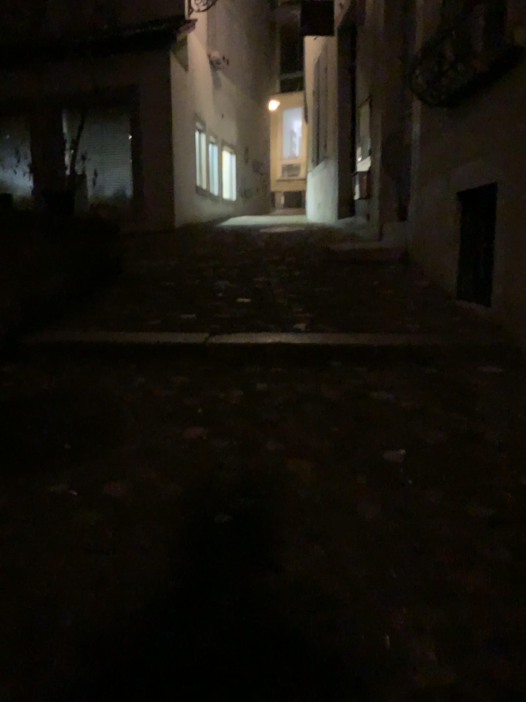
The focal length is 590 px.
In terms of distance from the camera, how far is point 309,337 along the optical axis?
3.38 m

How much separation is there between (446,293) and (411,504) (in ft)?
8.48

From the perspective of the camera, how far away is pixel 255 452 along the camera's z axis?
232 cm

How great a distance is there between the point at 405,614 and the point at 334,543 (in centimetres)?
33

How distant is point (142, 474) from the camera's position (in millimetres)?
2162

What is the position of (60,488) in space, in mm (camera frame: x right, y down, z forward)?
(-710, 510, 2076)

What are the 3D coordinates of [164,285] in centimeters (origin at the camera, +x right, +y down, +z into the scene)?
(-75, -45, 453)

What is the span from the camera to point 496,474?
2.15m

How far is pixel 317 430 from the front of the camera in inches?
97.3

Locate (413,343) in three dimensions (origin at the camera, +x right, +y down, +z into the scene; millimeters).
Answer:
(841, -3, 3262)

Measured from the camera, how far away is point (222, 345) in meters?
3.27

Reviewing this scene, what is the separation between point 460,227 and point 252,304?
5.14 ft

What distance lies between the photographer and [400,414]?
102 inches

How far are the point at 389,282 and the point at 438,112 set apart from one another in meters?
1.31

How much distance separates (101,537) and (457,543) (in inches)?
43.7

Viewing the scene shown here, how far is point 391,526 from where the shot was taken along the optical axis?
1.91m

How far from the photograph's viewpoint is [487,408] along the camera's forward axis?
2619 millimetres
